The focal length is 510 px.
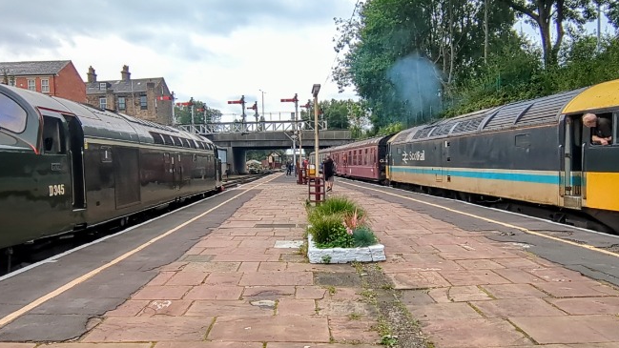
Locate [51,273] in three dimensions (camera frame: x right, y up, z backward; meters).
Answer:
(-3.43, -1.32, -6.50)

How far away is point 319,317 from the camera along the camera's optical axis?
15.4 feet

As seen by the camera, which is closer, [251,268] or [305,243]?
[251,268]

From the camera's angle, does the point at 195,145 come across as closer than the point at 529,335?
No

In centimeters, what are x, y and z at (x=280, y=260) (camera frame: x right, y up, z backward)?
(-43, -127, -733)

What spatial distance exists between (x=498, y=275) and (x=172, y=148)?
11.2 meters

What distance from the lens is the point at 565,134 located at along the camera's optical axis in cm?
1074

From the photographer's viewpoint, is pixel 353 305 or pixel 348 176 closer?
pixel 353 305

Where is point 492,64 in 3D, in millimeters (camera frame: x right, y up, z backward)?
(10422, 6254, -30225)

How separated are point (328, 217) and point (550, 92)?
20.3 meters

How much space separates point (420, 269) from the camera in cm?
668

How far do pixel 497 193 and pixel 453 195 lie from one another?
5398mm

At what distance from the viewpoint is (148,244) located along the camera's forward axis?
9109mm

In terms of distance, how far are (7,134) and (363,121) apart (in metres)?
60.9

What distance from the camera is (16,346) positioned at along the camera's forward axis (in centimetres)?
393

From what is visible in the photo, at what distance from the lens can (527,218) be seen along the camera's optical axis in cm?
1161

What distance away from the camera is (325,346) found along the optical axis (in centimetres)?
399

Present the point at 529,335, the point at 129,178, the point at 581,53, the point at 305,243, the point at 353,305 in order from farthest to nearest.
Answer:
the point at 581,53, the point at 129,178, the point at 305,243, the point at 353,305, the point at 529,335

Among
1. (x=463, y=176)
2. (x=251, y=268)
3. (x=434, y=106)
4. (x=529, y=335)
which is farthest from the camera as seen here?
(x=434, y=106)

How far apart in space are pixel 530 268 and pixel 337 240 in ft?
8.31

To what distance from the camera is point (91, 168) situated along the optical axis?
8.97 metres

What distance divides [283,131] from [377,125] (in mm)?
13803

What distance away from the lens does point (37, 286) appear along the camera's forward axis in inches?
227
